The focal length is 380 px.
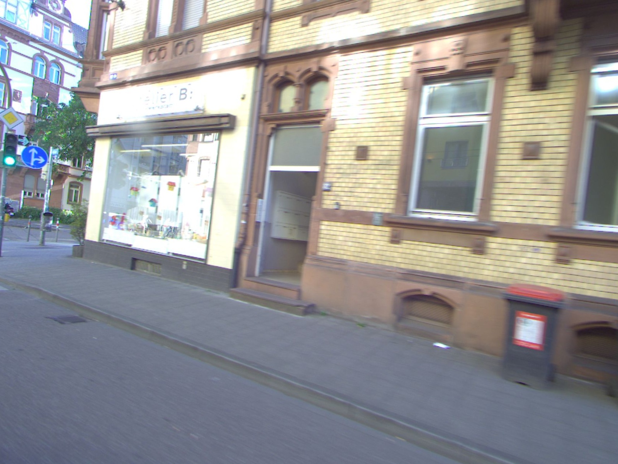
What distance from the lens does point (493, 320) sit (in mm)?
5157

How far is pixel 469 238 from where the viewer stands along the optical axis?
5.47 metres

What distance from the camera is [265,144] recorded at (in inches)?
302

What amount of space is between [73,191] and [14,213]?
847 cm

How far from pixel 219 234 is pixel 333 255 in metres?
2.58

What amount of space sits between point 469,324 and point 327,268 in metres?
2.38

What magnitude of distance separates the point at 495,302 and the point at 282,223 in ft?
16.5

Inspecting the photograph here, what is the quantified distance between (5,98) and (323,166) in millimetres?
42998

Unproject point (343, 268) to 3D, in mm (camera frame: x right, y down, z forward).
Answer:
(588, 595, 6421)

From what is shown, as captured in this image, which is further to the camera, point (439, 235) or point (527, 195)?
point (439, 235)

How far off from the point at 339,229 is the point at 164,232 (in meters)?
4.95

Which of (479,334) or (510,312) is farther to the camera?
(479,334)

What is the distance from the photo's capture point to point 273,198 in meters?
8.78

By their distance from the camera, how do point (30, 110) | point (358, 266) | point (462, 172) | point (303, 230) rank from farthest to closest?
point (30, 110) > point (462, 172) > point (303, 230) > point (358, 266)

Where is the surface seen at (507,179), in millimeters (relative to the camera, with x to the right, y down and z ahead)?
(2737, -687, 5275)

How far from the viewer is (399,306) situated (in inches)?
232

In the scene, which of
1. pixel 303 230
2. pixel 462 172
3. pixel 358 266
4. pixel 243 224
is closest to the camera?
pixel 358 266

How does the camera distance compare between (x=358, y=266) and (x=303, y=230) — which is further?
(x=303, y=230)

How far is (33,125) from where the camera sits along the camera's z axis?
37.7m

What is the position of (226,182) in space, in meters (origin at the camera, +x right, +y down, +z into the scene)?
(-1.69, -0.97, 7.81)

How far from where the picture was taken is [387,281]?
596 centimetres

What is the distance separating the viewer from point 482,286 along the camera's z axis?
531cm

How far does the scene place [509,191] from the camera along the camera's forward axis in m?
5.25
